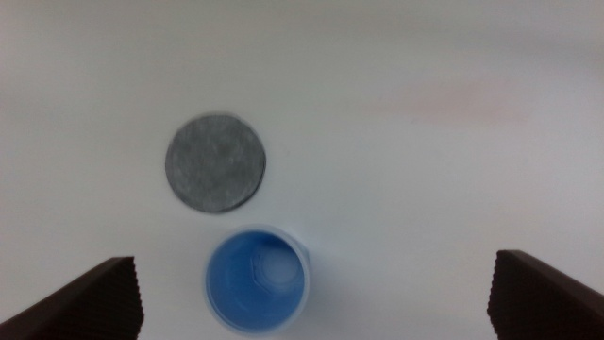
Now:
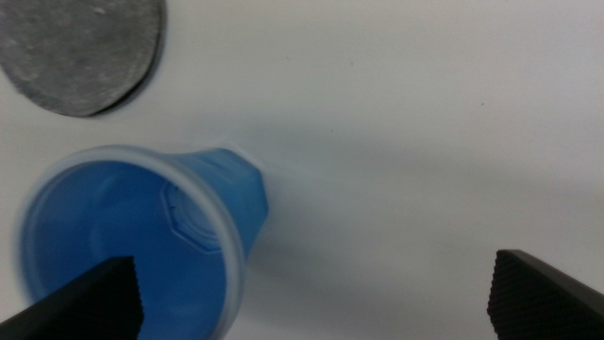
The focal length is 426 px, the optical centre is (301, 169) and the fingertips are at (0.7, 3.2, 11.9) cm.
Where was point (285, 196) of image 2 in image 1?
[320, 266]
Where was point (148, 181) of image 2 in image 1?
[249, 250]
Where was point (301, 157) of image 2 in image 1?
[331, 243]
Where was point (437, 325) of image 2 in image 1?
out of view
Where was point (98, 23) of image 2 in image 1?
[229, 166]
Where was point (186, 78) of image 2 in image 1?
[272, 197]
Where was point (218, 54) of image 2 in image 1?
[291, 186]
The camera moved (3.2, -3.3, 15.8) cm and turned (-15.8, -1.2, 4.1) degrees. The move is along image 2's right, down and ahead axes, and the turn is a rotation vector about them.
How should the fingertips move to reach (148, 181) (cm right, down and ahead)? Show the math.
In image 1: (249, 250)
Lens distortion: small
Corrected for the turn = (249, 250) rotated by (15.8, 1.2, -4.1) degrees = (260, 135)
Disparity in x = 260 − 148 = 112 px
Pixels from centre = 260 − 301 = -41 px
Depth = (focal length × move right − pixels from centre × move ahead) / disparity = (426 × 3.2 − (-41) × 15.8) / 112 = (1363.2 − (-647.8)) / 112 = 2011 / 112 = 18.0 cm
Right of the camera = (x − centre x) × depth / focal length = (148 − 301) × 18.0 / 426 = -6.5 cm
Down from the camera = (y − centre y) × depth / focal length = (181 − 169) × 18.0 / 426 = 0.5 cm
Offset = (right, down, depth) − fingertips = (-6.5, 0.5, 18.0) − (0.7, 3.2, 11.9) = (-7.2, -2.7, 6.1) cm
Between the fingers? no
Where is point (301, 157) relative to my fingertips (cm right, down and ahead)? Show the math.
In image 1: (331, 243)
Lens distortion: small
Corrected for the turn = (331, 243) rotated by (15.8, 1.2, -4.1) degrees = (341, 122)
Disparity in x = 341 − 301 = 40 px
Pixels from centre = 341 − 301 = 40 px
Depth = (focal length × move right − pixels from centre × move ahead) / disparity = (426 × 3.2 − 40 × 15.8) / 40 = (1363.2 − 632) / 40 = 731.2 / 40 = 18.3 cm
Right of the camera = (x − centre x) × depth / focal length = (301 − 301) × 18.3 / 426 = 0.0 cm
Down from the camera = (y − centre y) × depth / focal length = (157 − 169) × 18.3 / 426 = -0.5 cm
Offset = (right, down, depth) − fingertips = (0.0, -0.5, 18.3) − (0.7, 3.2, 11.9) = (-0.7, -3.7, 6.4) cm
Between the fingers? no
